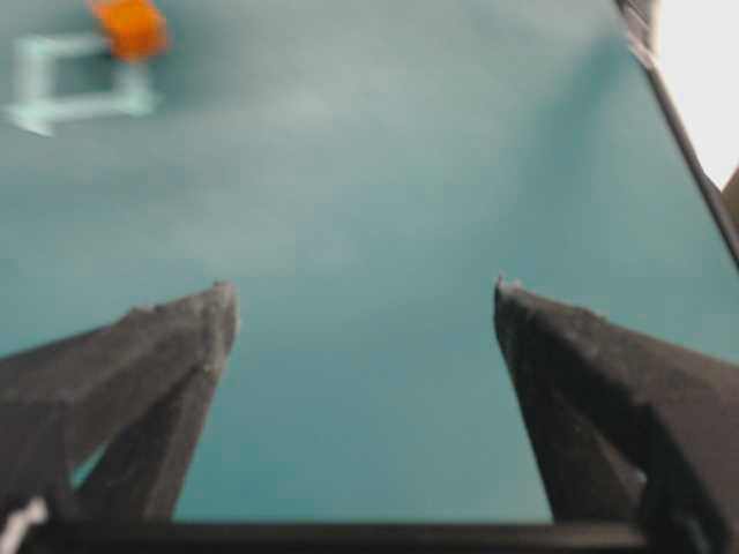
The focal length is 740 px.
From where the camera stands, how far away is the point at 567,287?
351mm

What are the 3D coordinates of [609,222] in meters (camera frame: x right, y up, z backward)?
(0.127, 0.025, -0.370)

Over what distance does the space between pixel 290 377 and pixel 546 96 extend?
0.210m

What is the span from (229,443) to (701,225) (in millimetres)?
258

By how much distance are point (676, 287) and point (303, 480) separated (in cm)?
20.2

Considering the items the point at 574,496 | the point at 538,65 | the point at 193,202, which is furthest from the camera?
the point at 538,65

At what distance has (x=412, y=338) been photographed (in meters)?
0.333

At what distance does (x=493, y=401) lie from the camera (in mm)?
322

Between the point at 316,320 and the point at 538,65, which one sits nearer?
the point at 316,320

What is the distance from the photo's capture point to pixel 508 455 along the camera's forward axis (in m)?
0.311

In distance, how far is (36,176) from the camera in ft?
1.144

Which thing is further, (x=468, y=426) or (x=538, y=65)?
(x=538, y=65)

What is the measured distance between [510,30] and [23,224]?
27.8 centimetres

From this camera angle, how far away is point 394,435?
313mm

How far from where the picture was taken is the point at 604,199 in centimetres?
37.6

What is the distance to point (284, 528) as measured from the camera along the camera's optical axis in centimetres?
7.3

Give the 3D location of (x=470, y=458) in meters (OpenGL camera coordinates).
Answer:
(0.048, -0.079, -0.310)

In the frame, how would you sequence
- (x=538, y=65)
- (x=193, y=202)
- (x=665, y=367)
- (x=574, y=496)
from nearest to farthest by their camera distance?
(x=665, y=367) < (x=574, y=496) < (x=193, y=202) < (x=538, y=65)

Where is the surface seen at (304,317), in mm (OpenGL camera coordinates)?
(-24, -21, -333)

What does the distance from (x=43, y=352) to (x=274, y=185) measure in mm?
271

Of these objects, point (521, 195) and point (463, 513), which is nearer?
point (463, 513)

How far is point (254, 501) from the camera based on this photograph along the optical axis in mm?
296

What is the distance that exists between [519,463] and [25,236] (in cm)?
24.2
